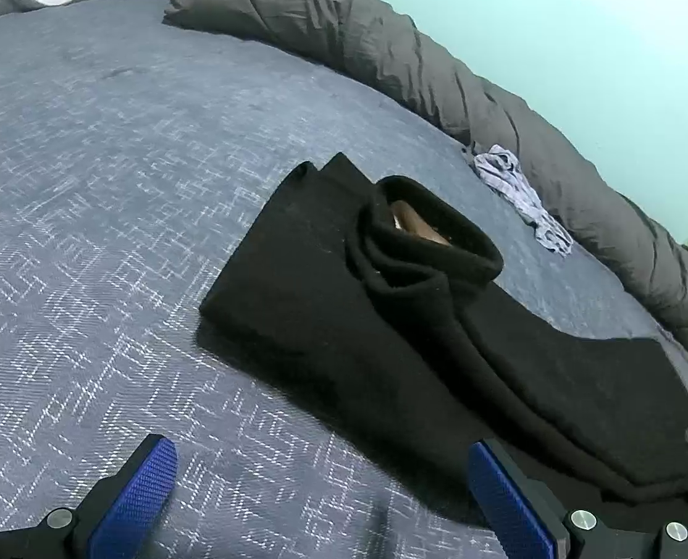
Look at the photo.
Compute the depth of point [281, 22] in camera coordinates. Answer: 59.3 centimeters
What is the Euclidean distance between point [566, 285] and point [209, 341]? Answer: 53.5 centimeters
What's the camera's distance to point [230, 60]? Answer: 47.9 centimeters
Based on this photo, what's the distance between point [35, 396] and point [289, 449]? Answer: 10.8 centimeters
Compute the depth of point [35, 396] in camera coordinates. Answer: 9.8 centimeters
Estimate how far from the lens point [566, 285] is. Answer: 50.8 centimeters
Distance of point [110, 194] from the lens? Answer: 18.6 centimeters
